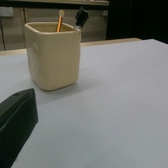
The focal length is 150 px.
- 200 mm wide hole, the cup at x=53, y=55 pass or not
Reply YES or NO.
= YES
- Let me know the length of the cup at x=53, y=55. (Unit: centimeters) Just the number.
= 13.7
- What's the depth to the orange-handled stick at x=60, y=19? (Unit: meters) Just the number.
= 0.305
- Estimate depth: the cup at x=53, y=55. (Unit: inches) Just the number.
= 9.9
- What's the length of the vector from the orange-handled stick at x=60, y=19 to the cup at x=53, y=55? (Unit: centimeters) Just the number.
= 9.9
